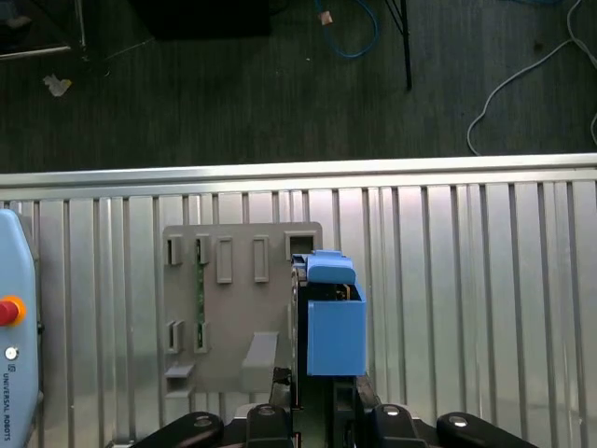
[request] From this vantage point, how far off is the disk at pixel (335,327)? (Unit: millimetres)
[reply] Depth: 118 mm.
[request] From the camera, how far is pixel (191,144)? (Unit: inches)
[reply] That's 51.0 in.
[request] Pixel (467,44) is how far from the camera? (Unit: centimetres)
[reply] The depth is 133.8 cm.
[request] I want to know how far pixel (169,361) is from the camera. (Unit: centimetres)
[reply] Depth: 47.3 cm.
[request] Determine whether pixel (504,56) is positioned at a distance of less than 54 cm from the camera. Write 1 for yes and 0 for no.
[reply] 0
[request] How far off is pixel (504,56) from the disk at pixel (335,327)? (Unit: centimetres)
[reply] Close to 158.0 cm.
